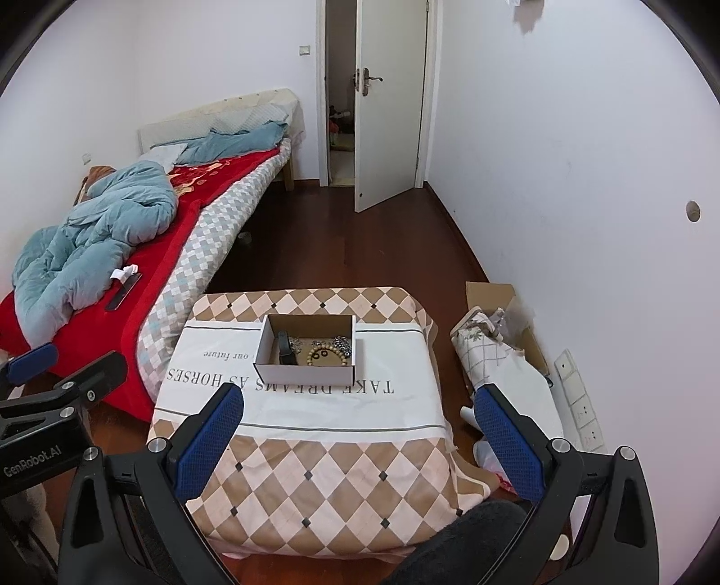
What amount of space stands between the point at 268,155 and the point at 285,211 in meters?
0.513

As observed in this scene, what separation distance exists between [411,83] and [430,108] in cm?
33.0

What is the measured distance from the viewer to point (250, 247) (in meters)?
1.629

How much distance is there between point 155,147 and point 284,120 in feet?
4.105

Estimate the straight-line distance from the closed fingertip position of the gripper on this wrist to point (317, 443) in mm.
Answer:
364

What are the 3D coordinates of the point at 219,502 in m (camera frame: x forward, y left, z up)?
(0.330, 0.230, -0.326)

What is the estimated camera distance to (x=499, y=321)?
991 mm

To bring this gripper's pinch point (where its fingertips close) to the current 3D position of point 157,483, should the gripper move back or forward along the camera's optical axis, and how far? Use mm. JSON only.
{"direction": "back", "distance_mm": 81}

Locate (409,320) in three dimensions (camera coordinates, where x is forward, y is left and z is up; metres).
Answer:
(0.630, -0.118, -0.033)

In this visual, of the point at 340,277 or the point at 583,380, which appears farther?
the point at 340,277

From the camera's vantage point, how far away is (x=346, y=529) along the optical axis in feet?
1.054

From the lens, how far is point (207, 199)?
103.3 centimetres

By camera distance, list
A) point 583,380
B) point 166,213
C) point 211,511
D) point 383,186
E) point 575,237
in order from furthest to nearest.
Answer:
point 383,186 → point 166,213 → point 575,237 → point 583,380 → point 211,511

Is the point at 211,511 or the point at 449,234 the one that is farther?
the point at 449,234

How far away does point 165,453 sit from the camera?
0.198ft

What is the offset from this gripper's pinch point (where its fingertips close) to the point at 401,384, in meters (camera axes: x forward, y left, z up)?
(0.383, -0.081, -0.114)

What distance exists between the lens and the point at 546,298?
0.838 m

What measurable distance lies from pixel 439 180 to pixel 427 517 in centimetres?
219.1

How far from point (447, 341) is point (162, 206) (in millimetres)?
1263

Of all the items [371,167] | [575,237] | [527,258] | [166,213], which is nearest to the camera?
[575,237]

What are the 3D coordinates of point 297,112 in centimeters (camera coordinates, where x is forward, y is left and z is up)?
(180.2, 49.1, 155.5)

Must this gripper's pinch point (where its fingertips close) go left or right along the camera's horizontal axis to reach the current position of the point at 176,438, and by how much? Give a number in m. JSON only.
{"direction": "left", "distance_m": 0.060}

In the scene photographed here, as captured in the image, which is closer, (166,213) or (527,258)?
(166,213)

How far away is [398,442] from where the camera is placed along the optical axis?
431 millimetres

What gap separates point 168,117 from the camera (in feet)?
5.290

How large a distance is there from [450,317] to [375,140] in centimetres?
130.7

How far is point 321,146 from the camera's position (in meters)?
2.080
